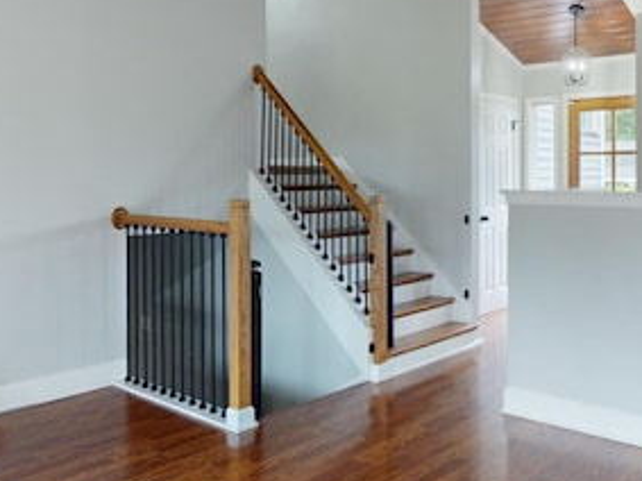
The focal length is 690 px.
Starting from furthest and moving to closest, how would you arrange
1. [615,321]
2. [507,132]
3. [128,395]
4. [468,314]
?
[507,132] > [468,314] > [128,395] > [615,321]

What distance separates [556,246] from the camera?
11.6 feet

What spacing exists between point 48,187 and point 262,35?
1.93m

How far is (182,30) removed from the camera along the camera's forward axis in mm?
4903

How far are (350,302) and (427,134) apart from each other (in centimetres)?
163

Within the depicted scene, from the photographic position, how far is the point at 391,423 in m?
3.81

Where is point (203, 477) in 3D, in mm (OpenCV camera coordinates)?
(-482, 1024, 3289)

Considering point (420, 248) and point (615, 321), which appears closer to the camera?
point (615, 321)

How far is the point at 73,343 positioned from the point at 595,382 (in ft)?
10.2

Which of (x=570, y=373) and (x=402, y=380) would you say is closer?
(x=570, y=373)

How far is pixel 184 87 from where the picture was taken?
4.97 metres

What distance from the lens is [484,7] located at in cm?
582

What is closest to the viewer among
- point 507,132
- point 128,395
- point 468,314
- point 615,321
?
point 615,321

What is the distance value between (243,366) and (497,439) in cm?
136

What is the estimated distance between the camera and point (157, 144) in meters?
4.87

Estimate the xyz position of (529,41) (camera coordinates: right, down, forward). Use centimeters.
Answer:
(201, -191, 630)

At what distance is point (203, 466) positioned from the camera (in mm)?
3414

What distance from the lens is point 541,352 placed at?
3654mm

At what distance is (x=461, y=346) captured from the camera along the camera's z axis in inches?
205

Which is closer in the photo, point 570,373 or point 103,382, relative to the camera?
point 570,373

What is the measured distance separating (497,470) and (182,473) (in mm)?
1404

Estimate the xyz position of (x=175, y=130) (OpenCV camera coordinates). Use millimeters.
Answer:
(-957, -763, 4944)

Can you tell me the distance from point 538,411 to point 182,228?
7.35ft
